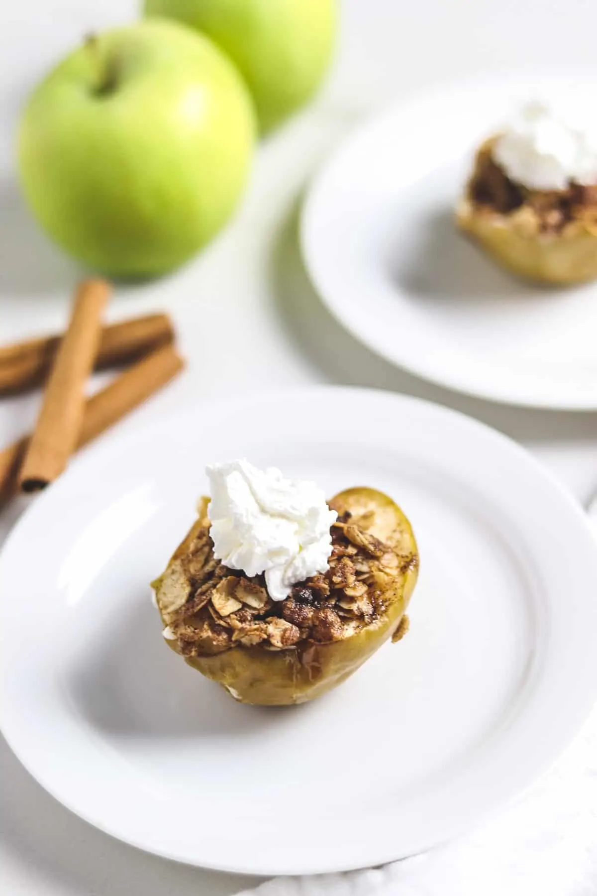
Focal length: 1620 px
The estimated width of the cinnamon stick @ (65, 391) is 12 mm.
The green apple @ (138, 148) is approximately 83 mm in width.
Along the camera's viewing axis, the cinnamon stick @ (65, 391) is 502 mm out.
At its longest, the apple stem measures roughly 21 mm.
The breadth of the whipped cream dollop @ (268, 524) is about 39 mm.
